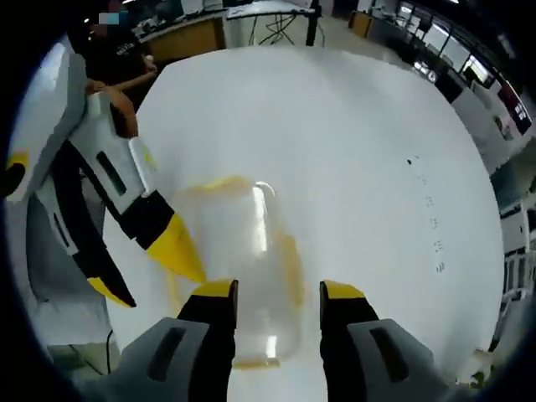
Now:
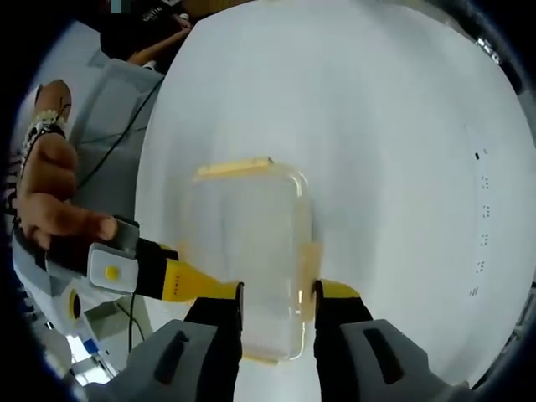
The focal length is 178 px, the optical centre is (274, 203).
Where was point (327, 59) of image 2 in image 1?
[278, 106]
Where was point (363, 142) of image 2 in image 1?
[311, 169]
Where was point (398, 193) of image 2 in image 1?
[345, 203]
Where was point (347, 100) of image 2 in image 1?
[295, 138]
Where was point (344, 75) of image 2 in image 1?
[292, 118]
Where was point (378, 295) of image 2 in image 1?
hidden
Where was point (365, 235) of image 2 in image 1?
[324, 240]
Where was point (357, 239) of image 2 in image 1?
[318, 244]
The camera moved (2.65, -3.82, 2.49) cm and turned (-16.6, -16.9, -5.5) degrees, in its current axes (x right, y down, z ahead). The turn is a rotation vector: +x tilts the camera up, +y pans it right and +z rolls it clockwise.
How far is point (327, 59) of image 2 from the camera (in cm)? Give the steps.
In image 1: (278, 106)
Lens distortion: too large to triangulate
Estimated depth ≈ 18.7 cm
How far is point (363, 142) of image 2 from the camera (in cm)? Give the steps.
In image 1: (311, 169)
Lens distortion: too large to triangulate
Estimated depth ≈ 17.4 cm
